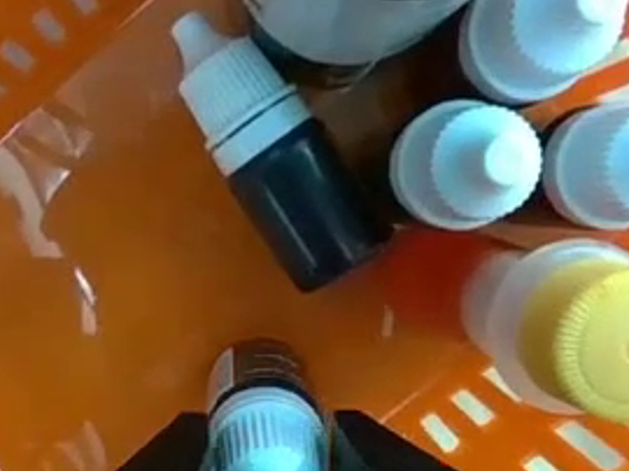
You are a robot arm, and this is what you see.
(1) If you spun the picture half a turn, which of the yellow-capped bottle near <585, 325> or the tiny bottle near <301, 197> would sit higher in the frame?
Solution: the yellow-capped bottle
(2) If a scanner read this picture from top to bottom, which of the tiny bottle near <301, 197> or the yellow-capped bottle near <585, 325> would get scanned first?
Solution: the tiny bottle
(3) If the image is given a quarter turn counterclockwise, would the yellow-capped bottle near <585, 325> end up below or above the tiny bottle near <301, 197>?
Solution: above
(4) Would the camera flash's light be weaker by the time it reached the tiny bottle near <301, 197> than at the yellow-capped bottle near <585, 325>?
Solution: yes
